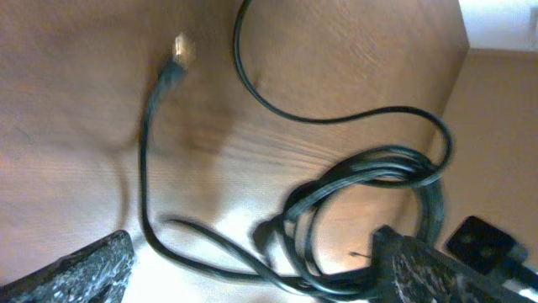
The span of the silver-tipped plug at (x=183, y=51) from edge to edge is 18 millimetres.
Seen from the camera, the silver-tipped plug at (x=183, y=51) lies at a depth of 210 millimetres.
